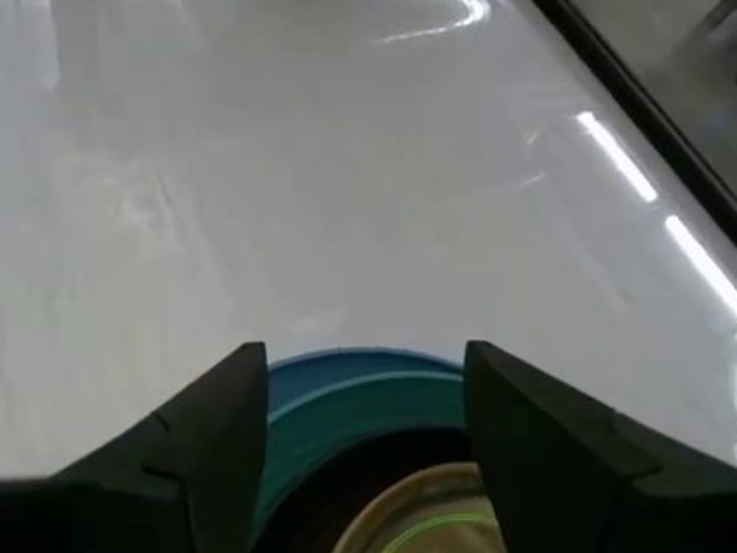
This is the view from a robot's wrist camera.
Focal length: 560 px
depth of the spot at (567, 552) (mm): 73
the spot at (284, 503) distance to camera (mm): 209
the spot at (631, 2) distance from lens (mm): 2667
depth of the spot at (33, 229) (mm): 263
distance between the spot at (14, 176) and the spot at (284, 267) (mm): 147
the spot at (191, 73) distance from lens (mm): 351
